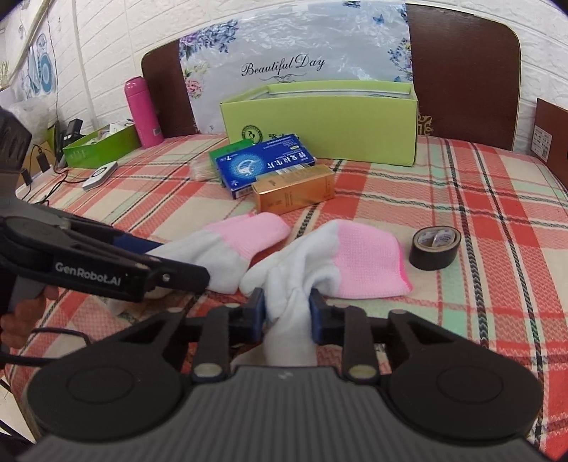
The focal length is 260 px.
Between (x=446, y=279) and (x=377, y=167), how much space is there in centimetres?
18.5

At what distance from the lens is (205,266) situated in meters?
0.18

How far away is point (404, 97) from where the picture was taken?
371 millimetres

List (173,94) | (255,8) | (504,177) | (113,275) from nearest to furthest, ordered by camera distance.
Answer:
1. (113,275)
2. (504,177)
3. (255,8)
4. (173,94)

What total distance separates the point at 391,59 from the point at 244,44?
0.28 meters

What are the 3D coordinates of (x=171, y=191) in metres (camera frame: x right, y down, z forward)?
(-0.158, -0.054, 0.347)

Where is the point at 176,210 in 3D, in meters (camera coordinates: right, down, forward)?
(-0.130, -0.024, 0.302)

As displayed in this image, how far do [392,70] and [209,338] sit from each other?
0.47 metres

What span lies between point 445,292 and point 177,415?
0.18m

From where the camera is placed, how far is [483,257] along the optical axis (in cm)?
17.6

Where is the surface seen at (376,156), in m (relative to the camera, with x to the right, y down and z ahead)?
(0.118, -0.095, 0.316)

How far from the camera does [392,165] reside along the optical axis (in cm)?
31.2

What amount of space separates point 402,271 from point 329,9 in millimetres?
438

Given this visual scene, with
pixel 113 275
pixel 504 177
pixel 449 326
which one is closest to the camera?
pixel 113 275

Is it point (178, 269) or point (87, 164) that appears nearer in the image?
point (178, 269)

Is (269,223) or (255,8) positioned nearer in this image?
(269,223)

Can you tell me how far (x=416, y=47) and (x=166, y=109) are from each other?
1.958 feet

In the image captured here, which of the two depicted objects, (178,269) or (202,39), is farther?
(202,39)

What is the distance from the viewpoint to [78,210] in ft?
1.19

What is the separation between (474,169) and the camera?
0.28 meters

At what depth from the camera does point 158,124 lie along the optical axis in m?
0.61

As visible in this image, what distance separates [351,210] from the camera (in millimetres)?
251

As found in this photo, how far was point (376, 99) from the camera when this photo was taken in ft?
0.88
